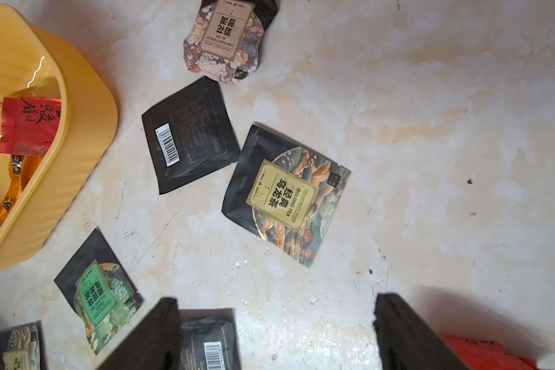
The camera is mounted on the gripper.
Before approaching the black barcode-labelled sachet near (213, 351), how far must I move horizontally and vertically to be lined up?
Left 5.5 centimetres, down 17.4 centimetres

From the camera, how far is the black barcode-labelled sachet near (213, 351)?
25.9 centimetres

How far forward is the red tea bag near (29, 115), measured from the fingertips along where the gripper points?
21.8 centimetres

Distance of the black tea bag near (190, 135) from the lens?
27.2 centimetres

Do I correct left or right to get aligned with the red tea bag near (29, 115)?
Left

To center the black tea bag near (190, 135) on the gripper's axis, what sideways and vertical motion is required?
Left 8.0 centimetres, down 2.0 centimetres

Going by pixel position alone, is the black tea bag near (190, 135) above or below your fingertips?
Above

